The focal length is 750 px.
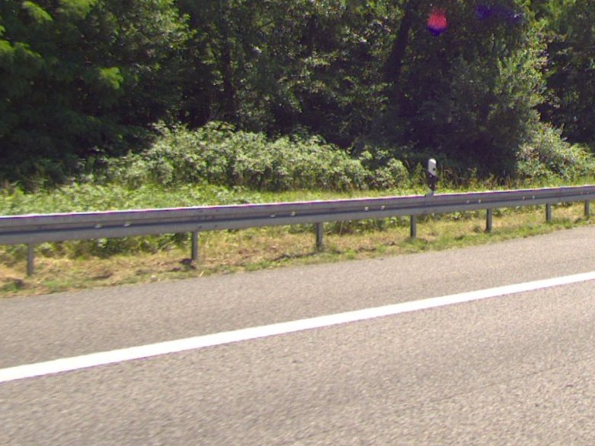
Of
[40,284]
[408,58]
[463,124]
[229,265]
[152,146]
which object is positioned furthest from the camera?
[408,58]

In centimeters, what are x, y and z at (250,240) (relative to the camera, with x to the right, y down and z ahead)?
(-66, 25, 1178)

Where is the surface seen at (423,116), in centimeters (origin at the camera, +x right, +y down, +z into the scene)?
(605, -490, 3539)

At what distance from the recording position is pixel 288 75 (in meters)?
36.4

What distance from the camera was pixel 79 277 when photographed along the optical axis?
8824mm

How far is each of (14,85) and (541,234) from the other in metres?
16.9

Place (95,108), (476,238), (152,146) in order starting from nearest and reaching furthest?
(476,238), (152,146), (95,108)

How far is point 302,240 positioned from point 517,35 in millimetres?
29024

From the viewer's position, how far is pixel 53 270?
9.27 m

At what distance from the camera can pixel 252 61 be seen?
34.5 metres

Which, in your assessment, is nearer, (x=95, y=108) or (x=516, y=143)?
(x=95, y=108)

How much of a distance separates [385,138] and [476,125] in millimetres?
4382

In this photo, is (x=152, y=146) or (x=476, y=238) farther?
(x=152, y=146)

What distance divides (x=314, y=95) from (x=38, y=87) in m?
14.7

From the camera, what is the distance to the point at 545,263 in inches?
369

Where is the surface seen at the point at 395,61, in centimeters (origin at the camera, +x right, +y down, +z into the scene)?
(504, -799, 3817)

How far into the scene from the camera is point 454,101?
29929 mm

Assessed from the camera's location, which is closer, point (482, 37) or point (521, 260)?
point (521, 260)

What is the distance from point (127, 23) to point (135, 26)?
1146mm

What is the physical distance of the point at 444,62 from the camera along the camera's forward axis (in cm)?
3852

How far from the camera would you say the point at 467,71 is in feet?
99.4

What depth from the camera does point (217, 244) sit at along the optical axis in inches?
468

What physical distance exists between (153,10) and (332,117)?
12703 mm
